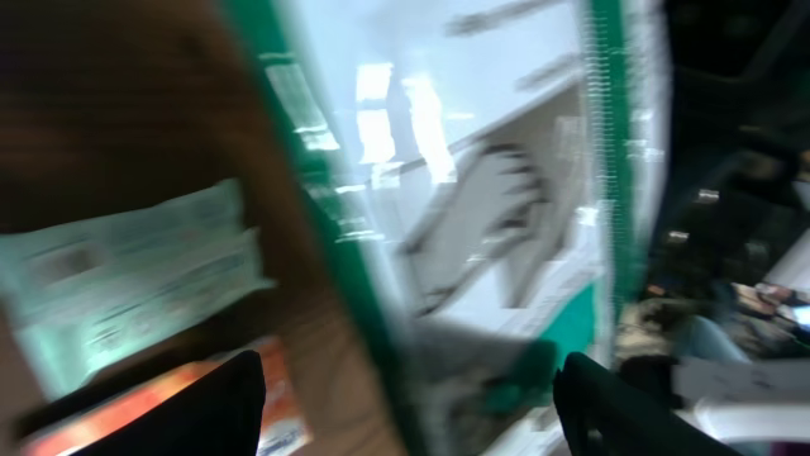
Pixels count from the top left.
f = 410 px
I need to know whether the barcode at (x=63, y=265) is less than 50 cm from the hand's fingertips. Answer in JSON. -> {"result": true}
